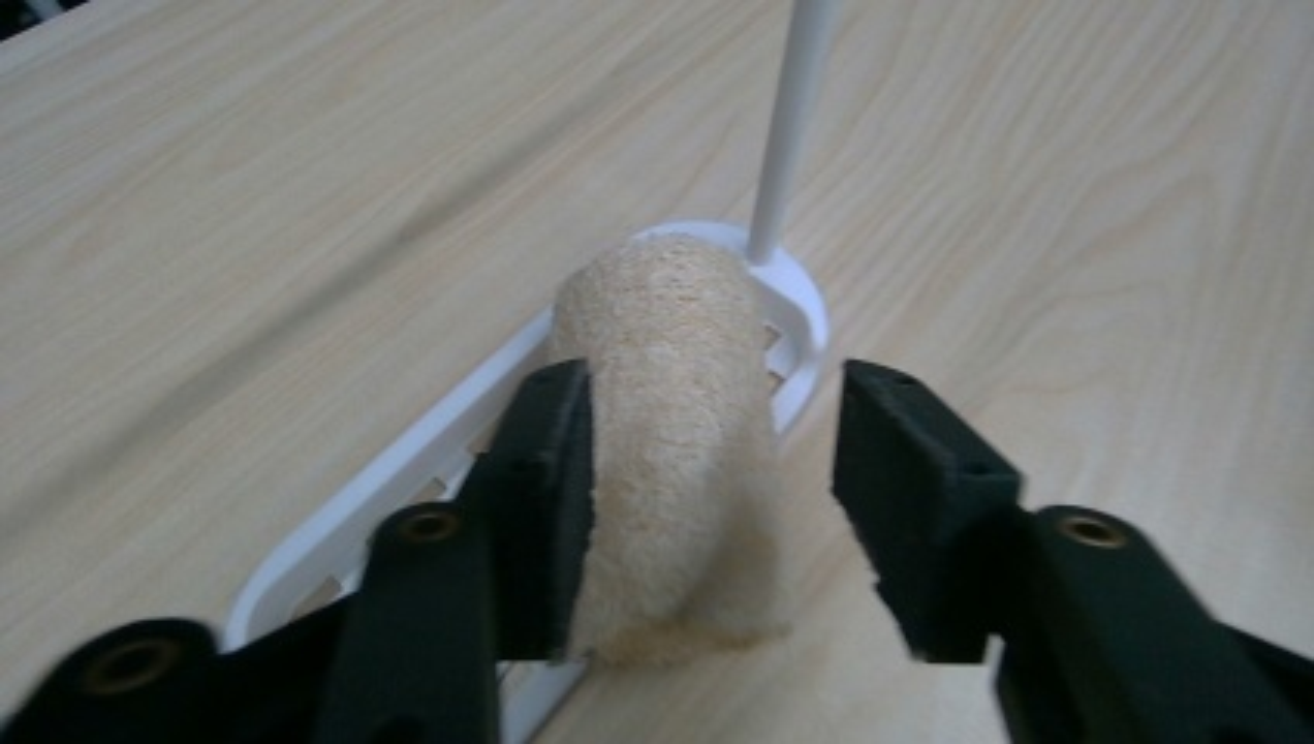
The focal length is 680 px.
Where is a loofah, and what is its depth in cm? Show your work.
Pixel: (658, 317)
Edges: (654, 240), (681, 658)
Apparent span = √((681 - 654)² + (658 - 240)²) = 419 px
Physical span ≈ 8.7 cm
Depth = focal length · physical span / apparent span = 680 · 8.7 / 419 = 14.1 cm
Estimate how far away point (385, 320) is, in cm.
19.0
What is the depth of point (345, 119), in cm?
22.7
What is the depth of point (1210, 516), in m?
0.17
